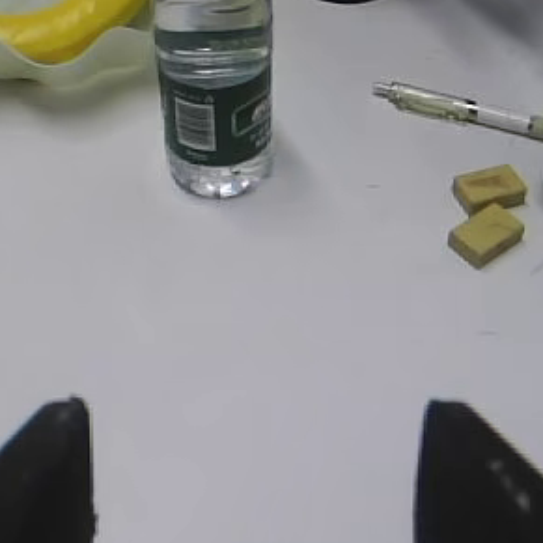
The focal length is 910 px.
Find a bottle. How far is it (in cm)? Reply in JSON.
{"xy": [213, 19], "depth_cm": 41.5}
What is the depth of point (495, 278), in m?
0.449
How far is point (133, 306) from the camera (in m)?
0.443
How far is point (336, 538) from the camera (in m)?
0.361
